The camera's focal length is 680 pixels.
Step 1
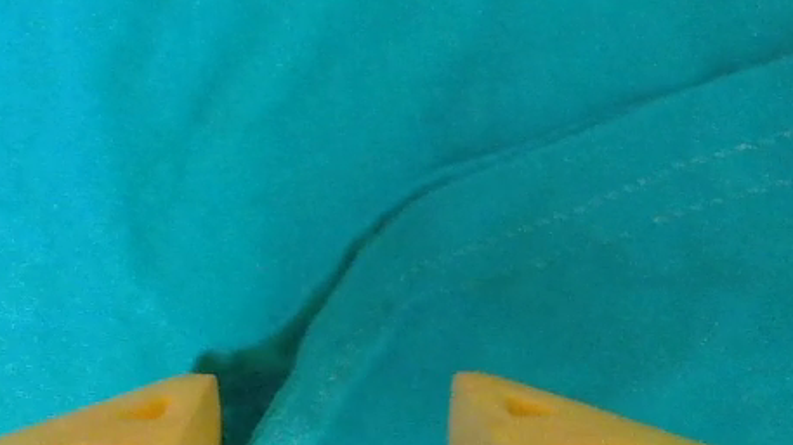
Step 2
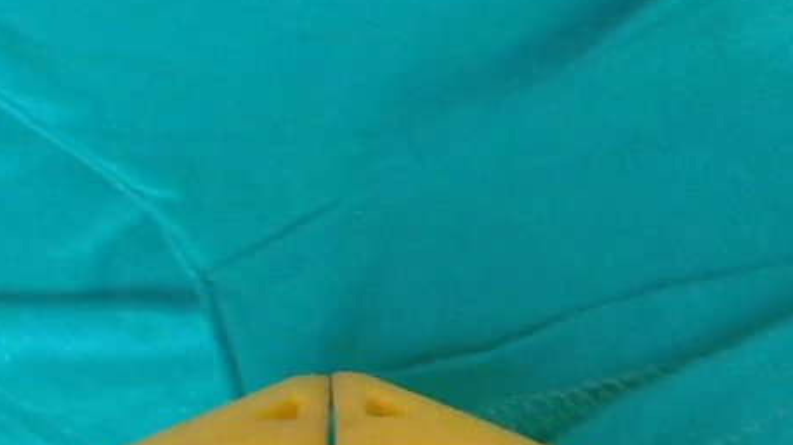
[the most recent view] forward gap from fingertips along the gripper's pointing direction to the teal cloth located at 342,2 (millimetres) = 54
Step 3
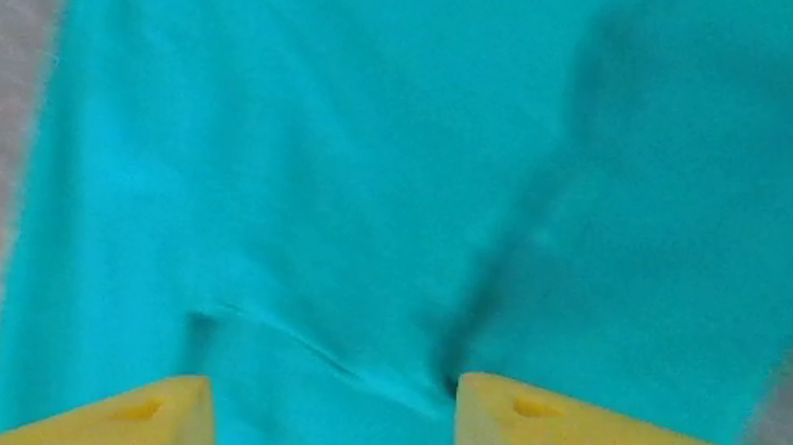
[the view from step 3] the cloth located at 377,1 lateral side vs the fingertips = right
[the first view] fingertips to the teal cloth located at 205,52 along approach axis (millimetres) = 45
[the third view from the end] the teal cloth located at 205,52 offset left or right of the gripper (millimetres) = left: 22
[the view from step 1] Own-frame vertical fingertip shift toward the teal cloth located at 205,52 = up
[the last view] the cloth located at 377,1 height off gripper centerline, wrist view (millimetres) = up: 32
